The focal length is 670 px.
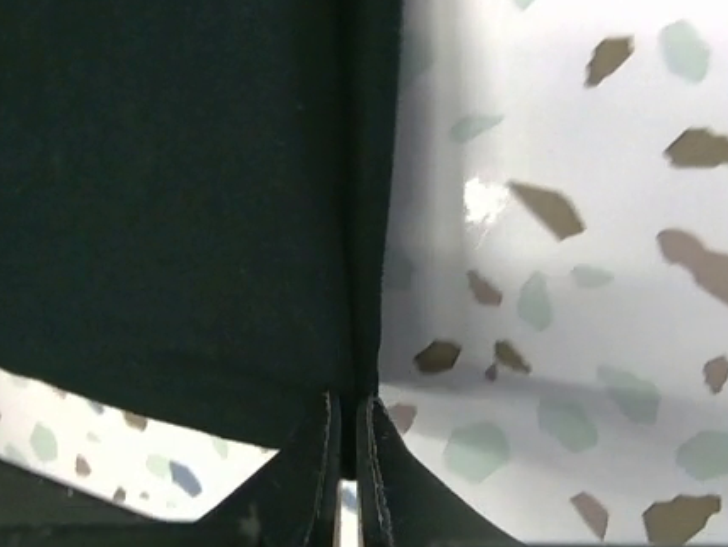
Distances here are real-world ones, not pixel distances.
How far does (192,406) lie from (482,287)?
4.21 inches

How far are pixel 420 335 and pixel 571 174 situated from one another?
54mm

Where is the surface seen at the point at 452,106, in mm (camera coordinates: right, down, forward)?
(19, -36, 148)

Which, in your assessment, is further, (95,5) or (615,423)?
(95,5)

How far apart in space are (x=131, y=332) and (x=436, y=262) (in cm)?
10.7

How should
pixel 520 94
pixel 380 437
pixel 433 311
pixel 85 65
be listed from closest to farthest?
pixel 380 437 → pixel 520 94 → pixel 433 311 → pixel 85 65

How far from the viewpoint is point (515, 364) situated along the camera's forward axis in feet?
0.524

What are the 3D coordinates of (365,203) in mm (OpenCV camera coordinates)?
(0, -16, 159)

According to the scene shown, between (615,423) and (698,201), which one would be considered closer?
(698,201)

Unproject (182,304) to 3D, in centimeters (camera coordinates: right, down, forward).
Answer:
(-5.4, 0.9, 19.6)

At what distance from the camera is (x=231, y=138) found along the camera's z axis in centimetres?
17.0

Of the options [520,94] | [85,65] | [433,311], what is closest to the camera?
[520,94]

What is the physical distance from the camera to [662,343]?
0.466ft

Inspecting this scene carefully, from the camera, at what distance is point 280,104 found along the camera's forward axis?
160 mm

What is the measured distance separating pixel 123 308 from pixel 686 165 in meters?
0.163

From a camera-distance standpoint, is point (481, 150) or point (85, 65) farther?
point (85, 65)

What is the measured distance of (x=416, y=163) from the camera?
0.156 metres

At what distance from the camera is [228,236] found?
180 millimetres

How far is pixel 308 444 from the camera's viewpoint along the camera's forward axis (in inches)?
4.26

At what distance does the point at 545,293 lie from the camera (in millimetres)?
151

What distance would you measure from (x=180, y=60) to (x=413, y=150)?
6.4cm

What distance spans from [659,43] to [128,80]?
0.425 ft

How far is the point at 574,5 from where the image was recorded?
5.17 inches
